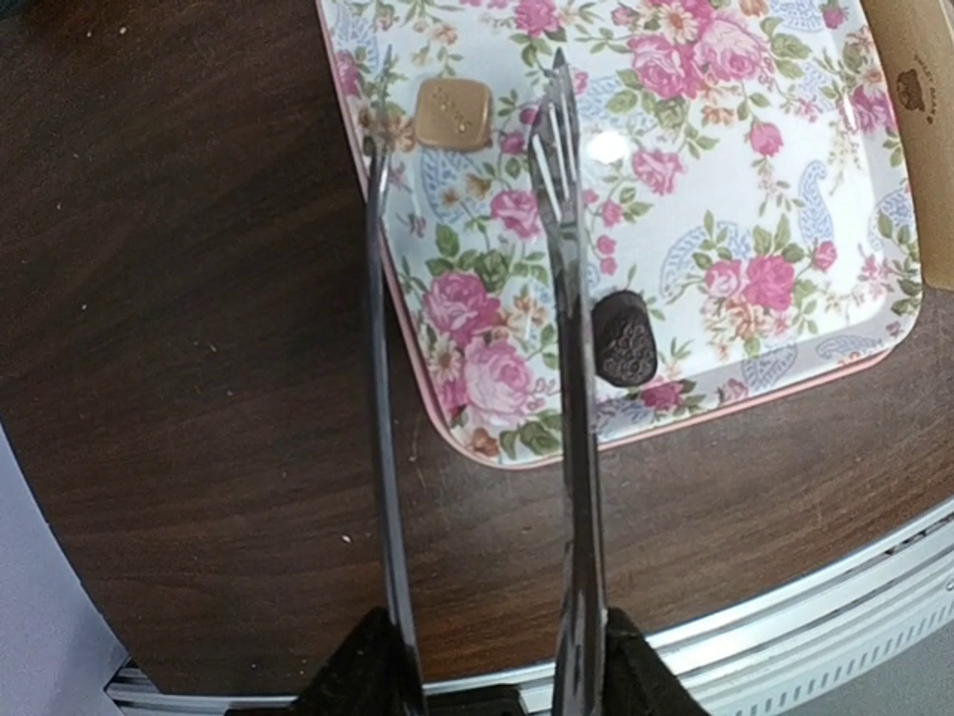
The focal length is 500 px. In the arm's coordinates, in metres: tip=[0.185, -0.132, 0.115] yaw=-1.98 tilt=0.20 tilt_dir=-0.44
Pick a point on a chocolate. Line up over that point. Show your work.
Chocolate: at (623, 343)
Going straight down, the gripper lands at: (494, 464)
Error right in the picture ≈ 0.044 m
Error up in the picture ≈ 0.045 m
Picture right, in the arm's axes = (cos(yaw), sin(yaw)) = (cos(-1.98), sin(-1.98)) = (-0.398, -0.917)
Picture up, in the arm's axes = (-sin(yaw), cos(yaw)) = (0.917, -0.398)
Move = error right × picture right + error up × picture up = 0.044 × (-0.398, -0.917) + 0.045 × (0.917, -0.398) = (0.024, -0.058) m
Target = tip + move = (0.185, -0.132) + (0.024, -0.058) = (0.209, -0.190) m
Length of the move = √(0.024² + (-0.058)²) = 0.063 m
Lined up to begin with (within 0.02 m)? 0.063 ≥ 0.02, so no
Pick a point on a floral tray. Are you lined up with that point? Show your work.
Floral tray: at (747, 197)
Going straight down, the gripper lands at: (494, 464)
Error right in the picture ≈ 0.097 m
Error up in the picture ≈ 0.101 m
Picture right, in the arm's axes = (cos(yaw), sin(yaw)) = (cos(-1.98), sin(-1.98)) = (-0.398, -0.917)
Picture up, in the arm's axes = (-sin(yaw), cos(yaw)) = (0.917, -0.398)
Move = error right × picture right + error up × picture up = 0.097 × (-0.398, -0.917) + 0.101 × (0.917, -0.398) = (0.054, -0.129) m
Target = tip + move = (0.185, -0.132) + (0.054, -0.129) = (0.239, -0.261) m
Length of the move = √(0.054² + (-0.129)²) = 0.140 m
Lined up (within 0.02 m)? 0.140 ≥ 0.02, so no
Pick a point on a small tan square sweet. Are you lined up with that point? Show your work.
Small tan square sweet: at (452, 118)
Going straight down, the gripper lands at: (494, 464)
Error right in the picture ≈ -0.014 m
Error up in the picture ≈ 0.121 m
Picture right, in the arm's axes = (cos(yaw), sin(yaw)) = (cos(-1.98), sin(-1.98)) = (-0.398, -0.917)
Picture up, in the arm's axes = (-sin(yaw), cos(yaw)) = (0.917, -0.398)
Move = error right × picture right + error up × picture up = -0.014 × (-0.398, -0.917) + 0.121 × (0.917, -0.398) = (0.117, -0.035) m
Target = tip + move = (0.185, -0.132) + (0.117, -0.035) = (0.302, -0.167) m
Length of the move = √(0.117² + (-0.035)²) = 0.122 m
Lined up (within 0.02 m)? 0.122 ≥ 0.02, so no
